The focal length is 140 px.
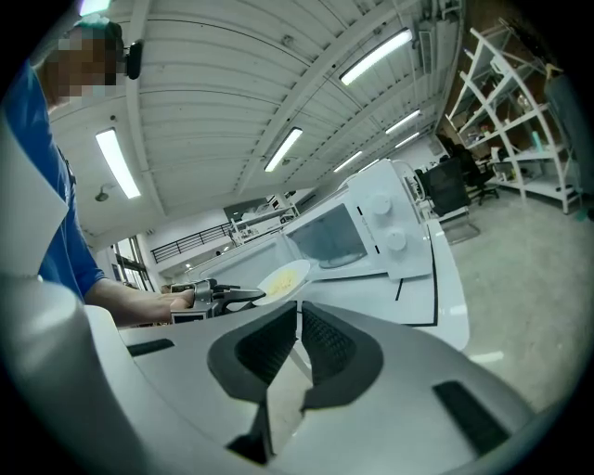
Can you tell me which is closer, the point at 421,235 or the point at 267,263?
the point at 421,235

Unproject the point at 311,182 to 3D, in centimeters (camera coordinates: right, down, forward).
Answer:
(45.4, -179.6, 466.6)

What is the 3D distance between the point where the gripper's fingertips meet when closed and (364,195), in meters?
0.243

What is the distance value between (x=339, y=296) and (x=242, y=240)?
305.1 cm

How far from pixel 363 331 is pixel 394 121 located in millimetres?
5466

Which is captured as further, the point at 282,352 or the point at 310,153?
the point at 310,153

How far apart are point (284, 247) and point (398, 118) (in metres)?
5.227

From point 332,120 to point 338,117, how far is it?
138mm

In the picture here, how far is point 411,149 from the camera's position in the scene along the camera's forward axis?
128.34 inches

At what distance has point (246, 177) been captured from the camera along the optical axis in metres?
3.027

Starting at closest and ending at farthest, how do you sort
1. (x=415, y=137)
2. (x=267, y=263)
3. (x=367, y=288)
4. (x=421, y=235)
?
(x=421, y=235), (x=367, y=288), (x=267, y=263), (x=415, y=137)

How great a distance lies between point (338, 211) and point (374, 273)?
0.637 feet

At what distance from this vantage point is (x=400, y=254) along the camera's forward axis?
244 millimetres

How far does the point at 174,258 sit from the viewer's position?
310.4 cm

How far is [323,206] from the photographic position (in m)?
0.375

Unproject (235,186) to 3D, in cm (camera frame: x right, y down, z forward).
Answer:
(-166.5, -127.6, 342.0)

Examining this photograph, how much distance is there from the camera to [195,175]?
7.372ft

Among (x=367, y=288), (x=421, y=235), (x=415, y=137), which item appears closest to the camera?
(x=421, y=235)

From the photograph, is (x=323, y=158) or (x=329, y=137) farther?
(x=323, y=158)

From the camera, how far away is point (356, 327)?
0.066m

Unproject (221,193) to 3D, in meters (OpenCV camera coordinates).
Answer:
(-2.032, -1.078, 3.359)

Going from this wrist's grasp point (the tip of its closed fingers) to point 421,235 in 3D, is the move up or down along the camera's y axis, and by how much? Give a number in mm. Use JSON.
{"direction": "up", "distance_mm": 51}

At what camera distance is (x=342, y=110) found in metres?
2.278

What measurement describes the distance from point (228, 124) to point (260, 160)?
3.215ft

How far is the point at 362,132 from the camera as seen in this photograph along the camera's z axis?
3.255m

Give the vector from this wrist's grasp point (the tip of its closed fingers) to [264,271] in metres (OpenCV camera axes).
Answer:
(-0.112, 0.077, 0.366)

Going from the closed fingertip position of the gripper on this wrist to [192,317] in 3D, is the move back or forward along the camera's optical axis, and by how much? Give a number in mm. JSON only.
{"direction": "forward", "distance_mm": 61}
